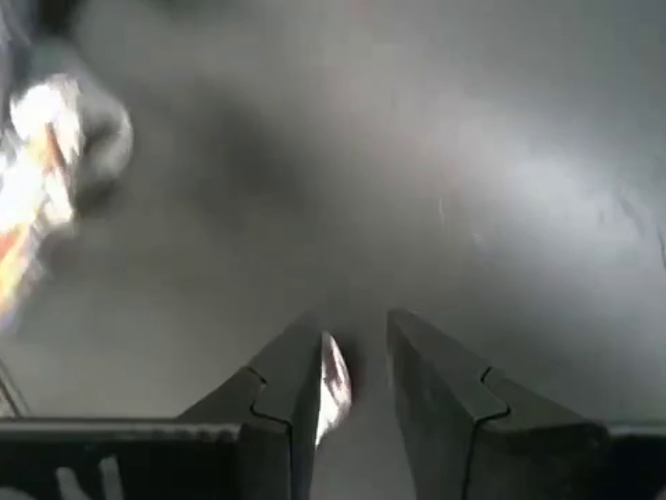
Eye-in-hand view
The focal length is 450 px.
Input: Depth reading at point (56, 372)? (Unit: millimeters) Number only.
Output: 346
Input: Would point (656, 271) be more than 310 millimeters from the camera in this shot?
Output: No
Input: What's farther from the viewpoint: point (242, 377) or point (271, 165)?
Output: point (271, 165)
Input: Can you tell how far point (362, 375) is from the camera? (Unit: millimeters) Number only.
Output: 254
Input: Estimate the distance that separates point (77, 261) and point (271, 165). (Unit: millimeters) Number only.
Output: 189
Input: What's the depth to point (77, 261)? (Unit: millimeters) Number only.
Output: 351
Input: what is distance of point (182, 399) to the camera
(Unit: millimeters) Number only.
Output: 298
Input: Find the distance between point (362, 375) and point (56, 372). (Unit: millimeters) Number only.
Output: 258
